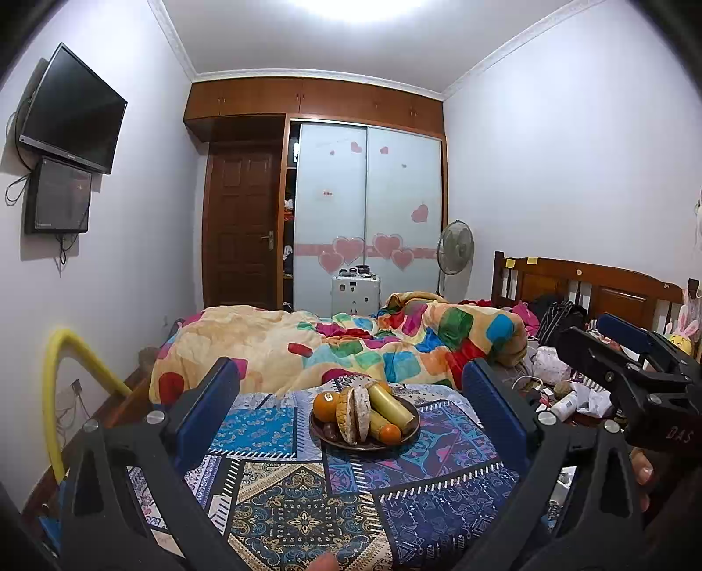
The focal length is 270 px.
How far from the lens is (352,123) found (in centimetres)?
211.9

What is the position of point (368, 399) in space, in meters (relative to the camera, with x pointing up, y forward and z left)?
(-0.188, 0.405, -0.027)

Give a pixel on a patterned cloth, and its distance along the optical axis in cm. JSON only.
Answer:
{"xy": [307, 505], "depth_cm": 24.5}

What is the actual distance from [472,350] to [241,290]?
97.90 inches

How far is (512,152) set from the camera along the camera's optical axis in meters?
1.472

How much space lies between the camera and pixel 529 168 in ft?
4.422

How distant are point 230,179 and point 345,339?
239.5cm

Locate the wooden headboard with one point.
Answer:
[592,290]

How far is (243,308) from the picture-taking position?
1.135 metres

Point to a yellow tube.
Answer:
[50, 388]

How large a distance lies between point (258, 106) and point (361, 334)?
213.1cm

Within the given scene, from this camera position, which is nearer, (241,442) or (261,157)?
(241,442)

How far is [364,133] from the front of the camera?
219.3 cm

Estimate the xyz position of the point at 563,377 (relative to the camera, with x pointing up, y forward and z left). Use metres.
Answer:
(-0.365, 0.761, -0.823)

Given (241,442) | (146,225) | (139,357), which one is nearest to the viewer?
(241,442)

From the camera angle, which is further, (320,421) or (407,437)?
(320,421)

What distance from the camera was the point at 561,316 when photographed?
95.3 centimetres

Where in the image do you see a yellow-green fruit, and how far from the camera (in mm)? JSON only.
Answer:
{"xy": [391, 406], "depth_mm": 408}

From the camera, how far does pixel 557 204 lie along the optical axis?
116.9 cm

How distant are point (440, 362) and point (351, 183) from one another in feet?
6.080

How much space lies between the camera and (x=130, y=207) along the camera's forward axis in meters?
1.234

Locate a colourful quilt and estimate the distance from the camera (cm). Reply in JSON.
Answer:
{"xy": [351, 347], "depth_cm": 90.5}
